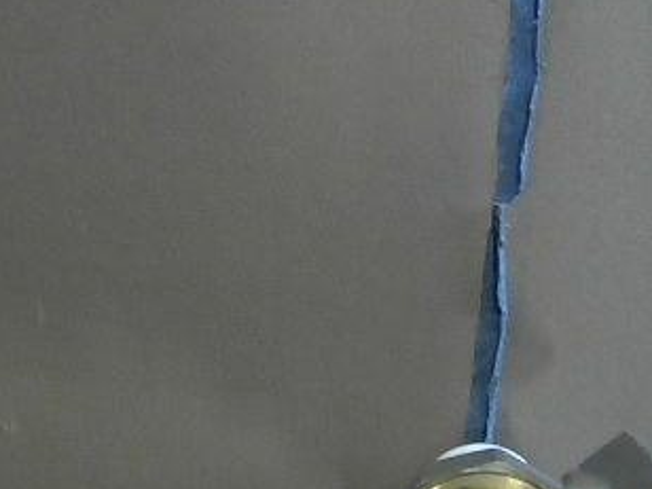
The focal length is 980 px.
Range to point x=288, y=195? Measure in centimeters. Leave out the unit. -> 24.4
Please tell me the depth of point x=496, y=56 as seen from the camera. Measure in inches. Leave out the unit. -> 9.4
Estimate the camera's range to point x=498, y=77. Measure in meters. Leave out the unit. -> 0.238
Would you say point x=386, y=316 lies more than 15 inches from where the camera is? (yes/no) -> no
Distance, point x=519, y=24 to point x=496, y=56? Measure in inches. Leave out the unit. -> 0.4
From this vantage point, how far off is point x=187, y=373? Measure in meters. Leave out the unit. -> 0.247
